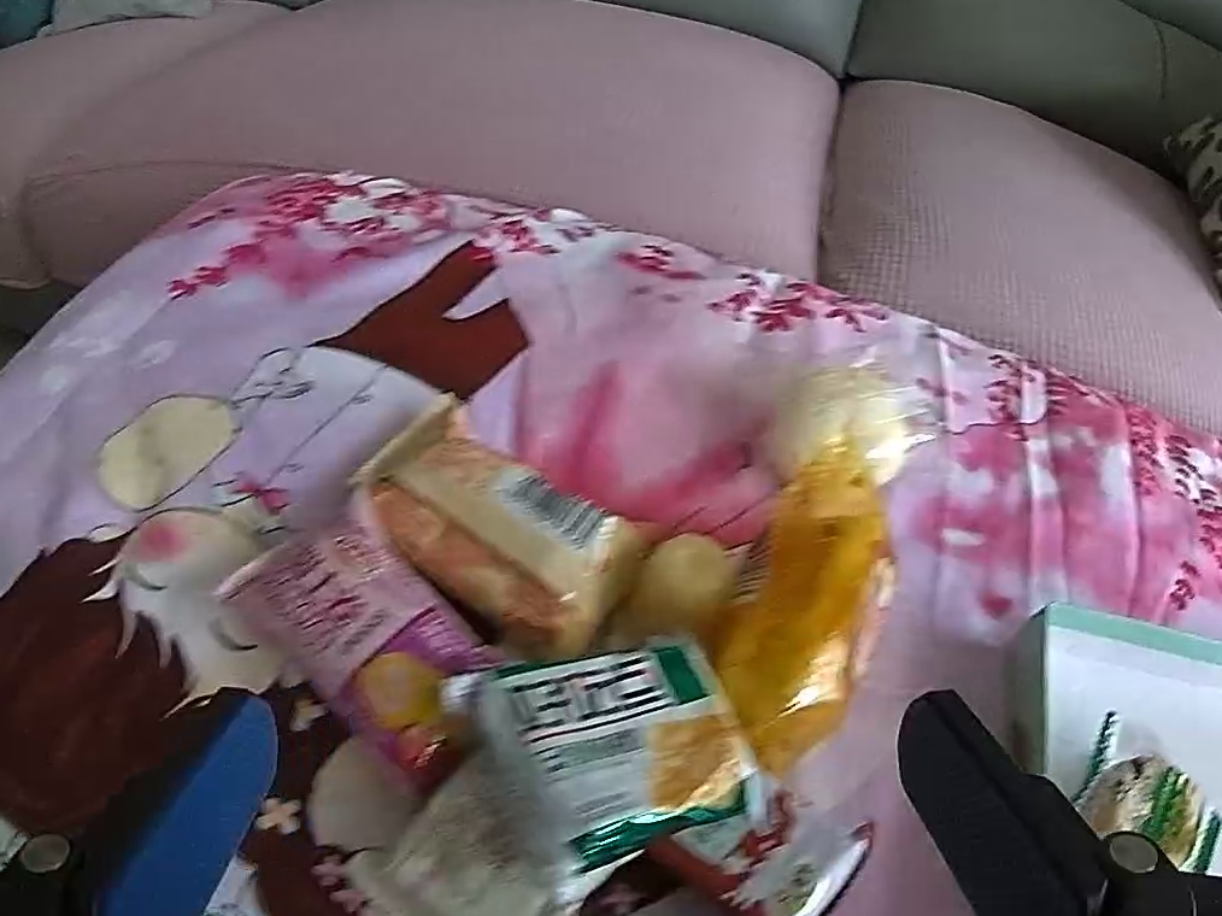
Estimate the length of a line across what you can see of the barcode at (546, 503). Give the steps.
Real size ≈ 3.6 cm
Edge pixels: (508, 481), (598, 535)
Apparent size = √((598 - 508)² + (535 - 481)²) = 105 px
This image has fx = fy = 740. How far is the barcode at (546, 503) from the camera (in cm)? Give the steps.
Distance from the camera = focal length · real size / apparent size = 740 · 3.6 / 105 = 25.4 cm
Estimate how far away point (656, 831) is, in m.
0.17
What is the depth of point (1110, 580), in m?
0.28
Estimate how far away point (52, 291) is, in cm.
64.5
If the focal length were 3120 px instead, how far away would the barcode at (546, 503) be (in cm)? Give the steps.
Distance from the camera = focal length · real size / apparent size = 3120 · 3.6 / 105 = 107.0 cm
